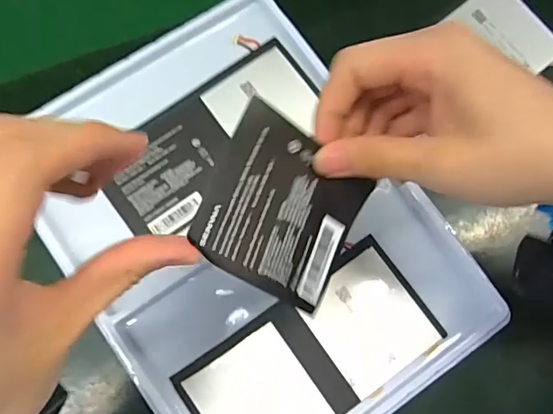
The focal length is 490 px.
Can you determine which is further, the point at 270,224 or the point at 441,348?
the point at 441,348

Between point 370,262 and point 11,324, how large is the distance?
238 mm

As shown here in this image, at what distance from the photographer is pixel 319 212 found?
24.6cm

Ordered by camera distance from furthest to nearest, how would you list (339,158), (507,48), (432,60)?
(507,48) → (339,158) → (432,60)

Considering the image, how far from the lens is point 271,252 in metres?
0.226

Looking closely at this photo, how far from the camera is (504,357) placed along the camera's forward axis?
337 millimetres

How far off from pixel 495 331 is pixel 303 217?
0.187 m

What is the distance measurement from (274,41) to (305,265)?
22.7 centimetres

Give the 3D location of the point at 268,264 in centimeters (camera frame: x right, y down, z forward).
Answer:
(-0.3, 2.6, 22.3)

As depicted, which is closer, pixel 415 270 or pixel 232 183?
pixel 232 183

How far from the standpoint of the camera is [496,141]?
19.9cm

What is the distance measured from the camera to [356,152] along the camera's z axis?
0.232 m

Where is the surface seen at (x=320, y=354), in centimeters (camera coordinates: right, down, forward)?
(3.1, 10.3, 33.2)

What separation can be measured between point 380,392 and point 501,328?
0.099 metres

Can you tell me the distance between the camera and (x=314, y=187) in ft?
0.804

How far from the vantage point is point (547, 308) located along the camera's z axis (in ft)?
1.095

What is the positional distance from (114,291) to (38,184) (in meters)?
0.050

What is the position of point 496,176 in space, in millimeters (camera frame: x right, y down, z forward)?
(94, -13, 202)

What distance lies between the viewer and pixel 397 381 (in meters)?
0.325

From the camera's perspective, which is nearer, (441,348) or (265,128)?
(265,128)

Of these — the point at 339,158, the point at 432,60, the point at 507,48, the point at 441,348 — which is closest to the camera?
the point at 432,60

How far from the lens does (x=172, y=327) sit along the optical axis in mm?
347

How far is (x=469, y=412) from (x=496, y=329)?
63mm
